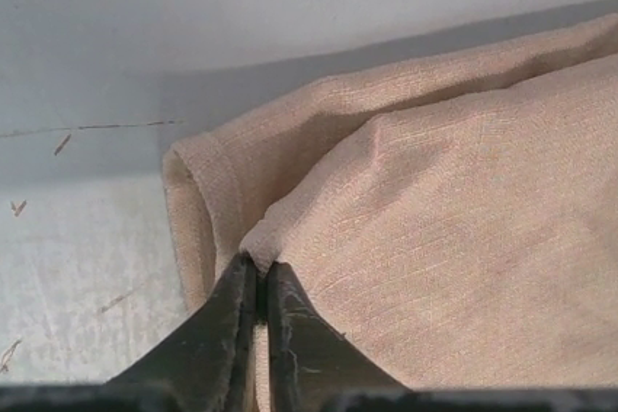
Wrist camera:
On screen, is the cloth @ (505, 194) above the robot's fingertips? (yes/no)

Yes.

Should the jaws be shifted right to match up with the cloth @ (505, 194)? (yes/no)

Yes.

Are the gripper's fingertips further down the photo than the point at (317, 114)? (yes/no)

Yes.

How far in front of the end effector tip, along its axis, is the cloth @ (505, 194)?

About 48 millimetres.

